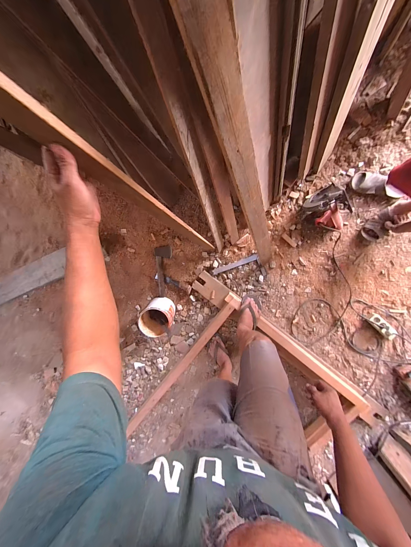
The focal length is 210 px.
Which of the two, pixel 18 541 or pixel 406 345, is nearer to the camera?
pixel 18 541

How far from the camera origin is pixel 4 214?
1.318 metres

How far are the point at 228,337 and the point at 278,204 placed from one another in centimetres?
84.8

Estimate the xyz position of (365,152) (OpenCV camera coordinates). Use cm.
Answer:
(86.6, -65.3, 111.8)

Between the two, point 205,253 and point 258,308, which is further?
point 205,253

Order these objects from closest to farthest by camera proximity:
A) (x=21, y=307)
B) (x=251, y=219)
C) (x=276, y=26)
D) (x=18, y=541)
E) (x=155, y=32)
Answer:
(x=18, y=541), (x=155, y=32), (x=276, y=26), (x=251, y=219), (x=21, y=307)

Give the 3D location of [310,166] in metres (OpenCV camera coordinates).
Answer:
(0.547, -0.558, 1.076)

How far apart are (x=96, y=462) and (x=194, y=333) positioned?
1133 mm

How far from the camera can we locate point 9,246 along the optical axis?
134.3cm

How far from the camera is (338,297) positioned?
121.1 cm

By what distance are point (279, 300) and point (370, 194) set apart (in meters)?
0.734

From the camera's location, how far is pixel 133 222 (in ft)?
3.994

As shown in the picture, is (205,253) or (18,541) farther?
(205,253)

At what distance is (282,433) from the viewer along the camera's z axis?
1.633 ft

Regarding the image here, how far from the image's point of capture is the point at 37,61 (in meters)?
0.541

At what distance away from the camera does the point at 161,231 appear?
4.032ft

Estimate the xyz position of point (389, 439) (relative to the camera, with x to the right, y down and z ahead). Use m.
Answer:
(1.031, 0.930, 1.159)

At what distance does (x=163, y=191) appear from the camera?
111.4 cm

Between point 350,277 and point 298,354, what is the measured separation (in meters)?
0.536

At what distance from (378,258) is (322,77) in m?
0.979

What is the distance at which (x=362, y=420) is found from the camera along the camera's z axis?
1.226 meters

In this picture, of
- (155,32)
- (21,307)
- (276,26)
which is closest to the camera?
(155,32)

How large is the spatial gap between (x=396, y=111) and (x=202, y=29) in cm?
128.6
